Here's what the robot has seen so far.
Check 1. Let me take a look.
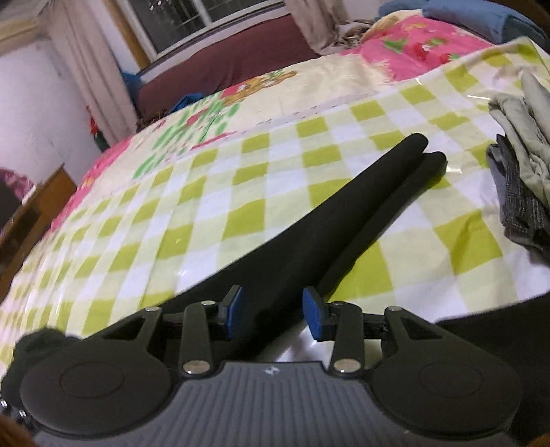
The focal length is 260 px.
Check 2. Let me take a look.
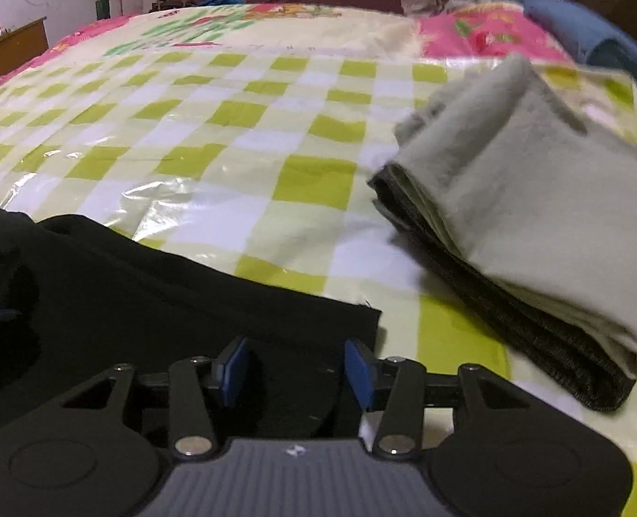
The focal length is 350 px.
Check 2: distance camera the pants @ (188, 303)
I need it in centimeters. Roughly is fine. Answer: 14 centimetres.
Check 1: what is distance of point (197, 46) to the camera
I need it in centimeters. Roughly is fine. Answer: 168 centimetres.
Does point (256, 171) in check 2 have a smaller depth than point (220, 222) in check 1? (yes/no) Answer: Yes.
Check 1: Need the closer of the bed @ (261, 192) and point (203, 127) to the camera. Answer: The bed @ (261, 192).
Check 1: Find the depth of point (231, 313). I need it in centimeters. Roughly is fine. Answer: 9 centimetres.
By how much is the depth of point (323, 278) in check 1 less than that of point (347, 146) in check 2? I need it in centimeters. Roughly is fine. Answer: 9 centimetres.
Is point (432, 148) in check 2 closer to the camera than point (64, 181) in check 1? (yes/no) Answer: Yes.
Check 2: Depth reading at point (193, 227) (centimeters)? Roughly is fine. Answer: 20 centimetres.
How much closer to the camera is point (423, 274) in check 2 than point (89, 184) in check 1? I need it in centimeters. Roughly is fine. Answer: 71 centimetres.
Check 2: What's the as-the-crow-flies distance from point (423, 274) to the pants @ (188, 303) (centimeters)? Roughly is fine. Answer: 12 centimetres.
